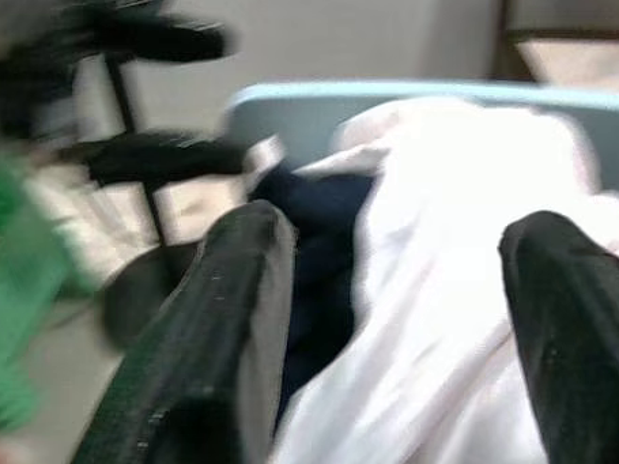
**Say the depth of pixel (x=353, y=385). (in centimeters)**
19.9 cm.

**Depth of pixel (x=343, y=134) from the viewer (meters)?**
0.434 m.

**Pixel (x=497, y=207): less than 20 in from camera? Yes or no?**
Yes.

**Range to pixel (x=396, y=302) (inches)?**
8.0 in.

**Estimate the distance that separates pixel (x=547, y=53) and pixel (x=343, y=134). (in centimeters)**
71.8 cm.

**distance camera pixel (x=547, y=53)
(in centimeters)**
97.0 cm.

